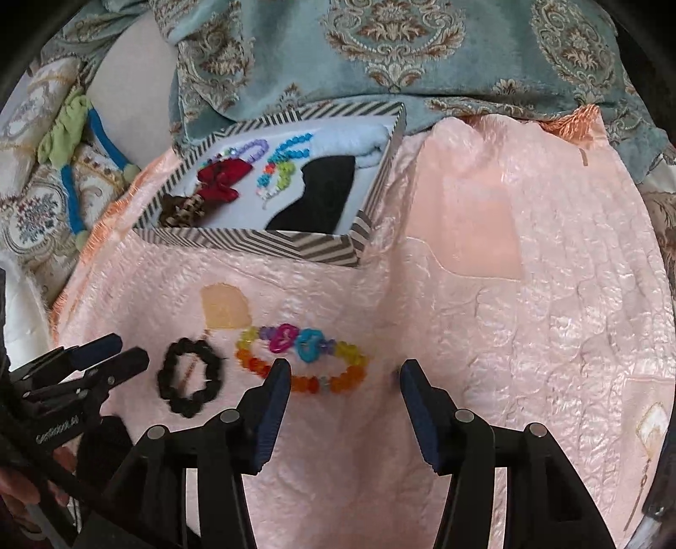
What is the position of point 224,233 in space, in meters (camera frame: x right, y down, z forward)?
(-0.096, -0.055, 0.196)

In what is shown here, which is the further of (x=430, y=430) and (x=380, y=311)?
(x=380, y=311)

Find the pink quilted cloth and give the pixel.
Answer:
(486, 321)

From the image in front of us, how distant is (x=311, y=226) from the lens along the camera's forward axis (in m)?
0.17

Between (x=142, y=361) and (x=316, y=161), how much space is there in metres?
0.22

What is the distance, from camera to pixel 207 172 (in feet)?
0.93

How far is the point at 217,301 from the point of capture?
0.668ft

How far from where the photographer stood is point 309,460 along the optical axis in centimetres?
12.2

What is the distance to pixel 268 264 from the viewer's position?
0.21 m

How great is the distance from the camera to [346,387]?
5.45 inches

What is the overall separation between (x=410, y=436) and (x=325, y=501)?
0.06 m

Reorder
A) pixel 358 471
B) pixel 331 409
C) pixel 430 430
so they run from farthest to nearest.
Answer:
pixel 331 409, pixel 358 471, pixel 430 430

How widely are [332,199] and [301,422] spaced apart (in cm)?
16.0

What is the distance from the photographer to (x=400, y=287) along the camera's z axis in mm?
148

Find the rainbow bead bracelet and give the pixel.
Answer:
(304,355)

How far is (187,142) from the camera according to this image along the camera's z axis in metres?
0.39

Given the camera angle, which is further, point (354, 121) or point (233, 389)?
point (354, 121)

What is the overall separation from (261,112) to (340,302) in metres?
0.40

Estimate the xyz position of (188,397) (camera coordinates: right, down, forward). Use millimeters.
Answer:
(-113, 73, 160)
